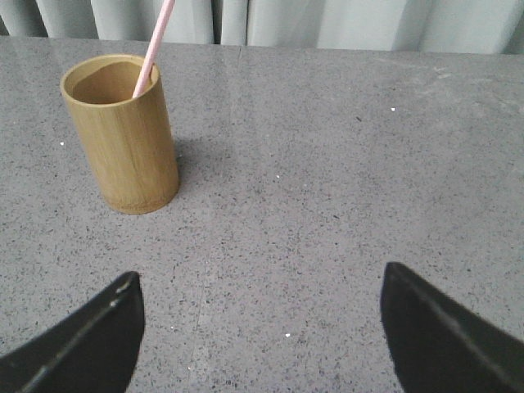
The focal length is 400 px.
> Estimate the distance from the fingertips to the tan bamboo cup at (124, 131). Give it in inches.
9.8
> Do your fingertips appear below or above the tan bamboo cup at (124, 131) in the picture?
below
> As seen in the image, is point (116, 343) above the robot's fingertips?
no
